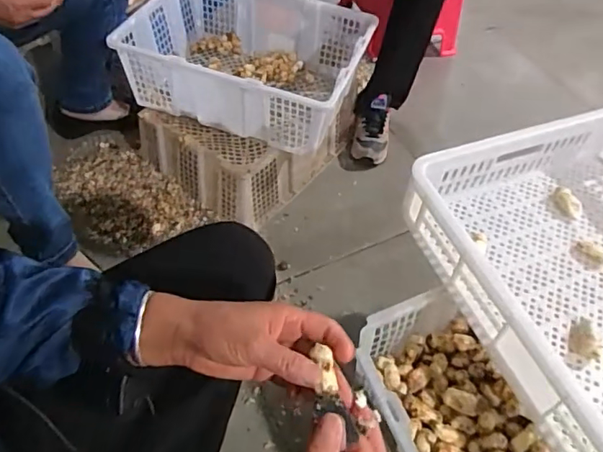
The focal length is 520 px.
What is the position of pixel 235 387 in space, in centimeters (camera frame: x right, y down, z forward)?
(-9.1, 22.4, 73.8)

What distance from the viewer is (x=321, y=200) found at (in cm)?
122.7

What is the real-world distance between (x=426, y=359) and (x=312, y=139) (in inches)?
19.58

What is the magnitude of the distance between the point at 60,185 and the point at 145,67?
15.01 inches

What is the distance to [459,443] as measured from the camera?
667mm

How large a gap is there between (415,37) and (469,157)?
62.4 cm

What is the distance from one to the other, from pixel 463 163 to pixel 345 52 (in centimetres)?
59.0

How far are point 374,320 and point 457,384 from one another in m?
0.147

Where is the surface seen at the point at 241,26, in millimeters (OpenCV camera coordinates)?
(-146, -487, 1261)

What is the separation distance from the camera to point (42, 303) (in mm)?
429

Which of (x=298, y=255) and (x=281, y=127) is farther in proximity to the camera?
(x=298, y=255)

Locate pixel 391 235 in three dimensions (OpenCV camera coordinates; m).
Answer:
(0.203, 0.021, 1.181)

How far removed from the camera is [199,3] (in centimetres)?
124.9

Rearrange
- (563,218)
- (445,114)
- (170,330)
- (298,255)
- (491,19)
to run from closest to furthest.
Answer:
(170,330) < (563,218) < (298,255) < (445,114) < (491,19)

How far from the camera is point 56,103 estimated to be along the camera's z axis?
1263 mm

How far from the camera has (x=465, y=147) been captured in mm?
743

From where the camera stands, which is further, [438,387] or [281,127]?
[281,127]

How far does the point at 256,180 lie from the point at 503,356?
24.75 inches

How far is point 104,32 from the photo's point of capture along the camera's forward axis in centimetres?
108.0

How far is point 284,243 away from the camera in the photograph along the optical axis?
1.178 metres

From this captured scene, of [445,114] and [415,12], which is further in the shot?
[445,114]

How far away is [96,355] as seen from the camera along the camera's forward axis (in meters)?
0.434

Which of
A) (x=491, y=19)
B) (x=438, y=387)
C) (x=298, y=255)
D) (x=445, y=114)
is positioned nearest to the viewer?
(x=438, y=387)
